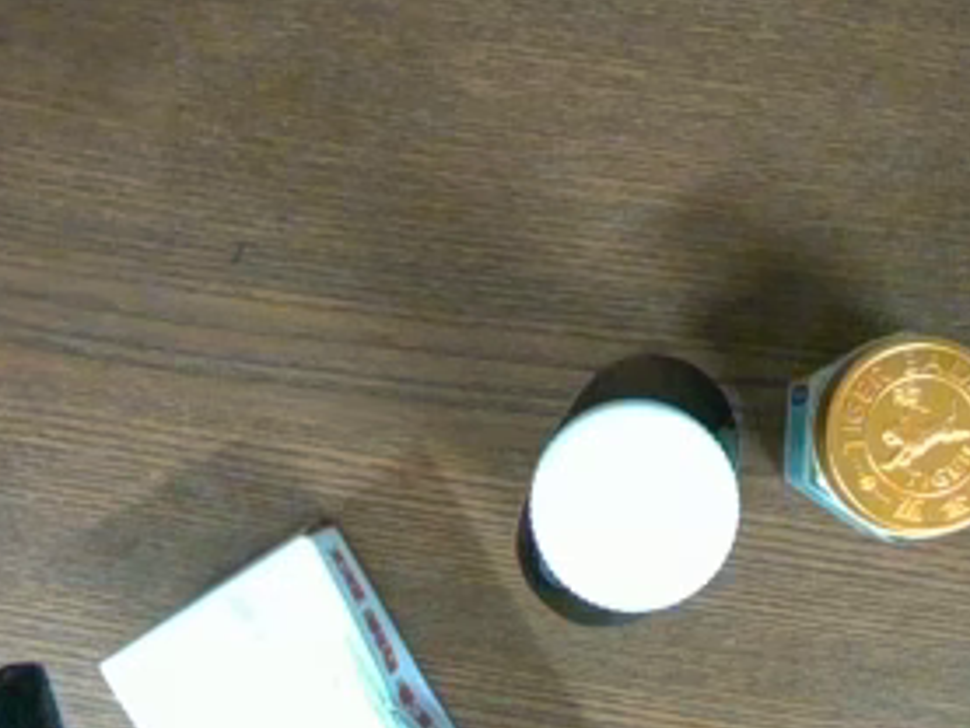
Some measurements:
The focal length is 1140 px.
For horizontal centring in the photo, must the gold-lidded jar travel left or right?
Answer: left
Seen from the wrist camera, is moving the white cap near (635,488) toward the gold-lidded jar a move to the right or to the left?
Answer: right
width of the white cap near (635,488) more than 4 cm?
Answer: nope
